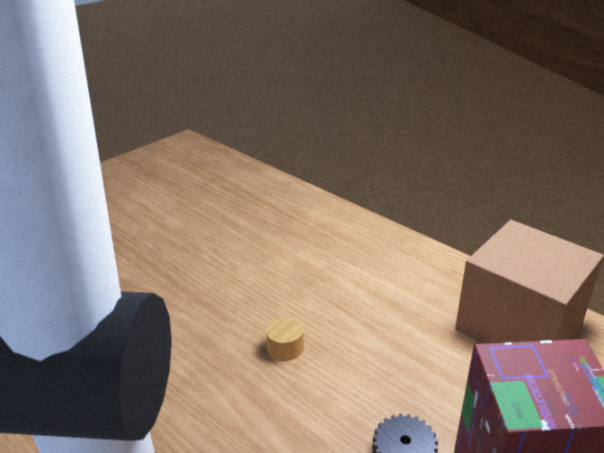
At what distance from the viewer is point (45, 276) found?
1.023ft

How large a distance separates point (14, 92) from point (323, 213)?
2.030 ft

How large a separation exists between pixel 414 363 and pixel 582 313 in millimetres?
194

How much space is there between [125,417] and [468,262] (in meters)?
0.39

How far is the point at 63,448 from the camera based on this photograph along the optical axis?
0.37 metres

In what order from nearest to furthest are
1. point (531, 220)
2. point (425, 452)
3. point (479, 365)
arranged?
1. point (479, 365)
2. point (425, 452)
3. point (531, 220)

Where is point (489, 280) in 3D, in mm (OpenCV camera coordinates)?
(189, 55, 600)

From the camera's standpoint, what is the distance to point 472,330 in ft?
2.12

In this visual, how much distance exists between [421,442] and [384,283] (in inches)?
9.53

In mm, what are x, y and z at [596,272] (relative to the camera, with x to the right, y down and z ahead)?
(307, 48, 614)

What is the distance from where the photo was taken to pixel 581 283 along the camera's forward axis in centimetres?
57.5

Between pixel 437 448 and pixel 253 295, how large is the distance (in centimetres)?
29.0

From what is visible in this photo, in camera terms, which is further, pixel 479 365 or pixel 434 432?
pixel 434 432

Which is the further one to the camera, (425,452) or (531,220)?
(531,220)

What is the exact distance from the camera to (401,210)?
2.20m

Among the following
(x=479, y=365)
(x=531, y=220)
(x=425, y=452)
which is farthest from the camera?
(x=531, y=220)

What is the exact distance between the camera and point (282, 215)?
0.87m

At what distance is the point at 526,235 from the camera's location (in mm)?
644

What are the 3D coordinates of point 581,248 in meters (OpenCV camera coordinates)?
(0.294, 0.023, 0.622)

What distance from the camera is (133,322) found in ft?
1.12

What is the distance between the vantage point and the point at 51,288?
1.034 ft

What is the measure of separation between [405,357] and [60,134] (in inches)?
17.47
